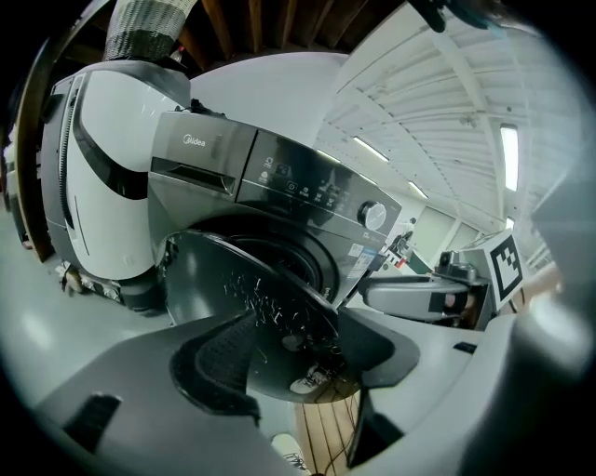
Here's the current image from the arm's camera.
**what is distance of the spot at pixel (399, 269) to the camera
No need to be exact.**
1.9 m.

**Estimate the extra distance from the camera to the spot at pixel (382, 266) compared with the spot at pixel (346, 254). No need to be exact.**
1.8 m.

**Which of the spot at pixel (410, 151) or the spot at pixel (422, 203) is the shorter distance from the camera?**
The spot at pixel (410, 151).

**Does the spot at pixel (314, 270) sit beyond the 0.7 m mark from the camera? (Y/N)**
N.

